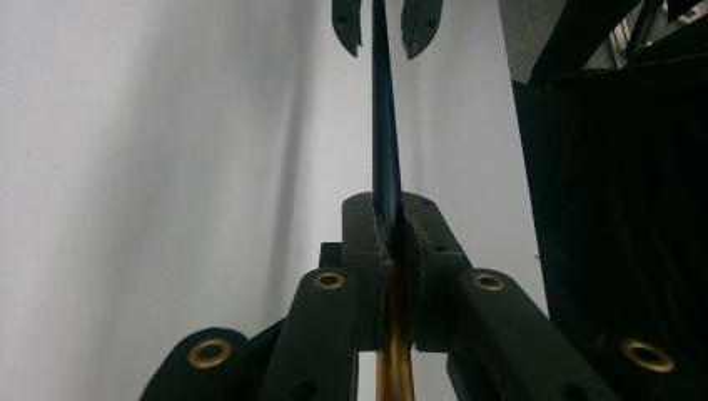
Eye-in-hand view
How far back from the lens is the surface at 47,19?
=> 209 mm
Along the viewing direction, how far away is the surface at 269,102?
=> 211 mm
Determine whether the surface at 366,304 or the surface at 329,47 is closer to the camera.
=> the surface at 366,304
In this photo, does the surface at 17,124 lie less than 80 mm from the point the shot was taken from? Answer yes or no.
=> no
